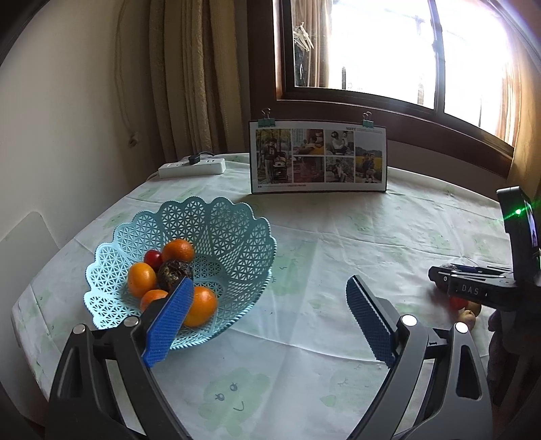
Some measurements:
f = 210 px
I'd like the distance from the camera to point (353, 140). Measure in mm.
375mm
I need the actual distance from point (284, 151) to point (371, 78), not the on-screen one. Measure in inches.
31.2in
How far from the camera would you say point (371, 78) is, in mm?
723mm
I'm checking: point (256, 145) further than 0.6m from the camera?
No
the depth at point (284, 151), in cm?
38.1cm
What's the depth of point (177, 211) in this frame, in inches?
10.9in
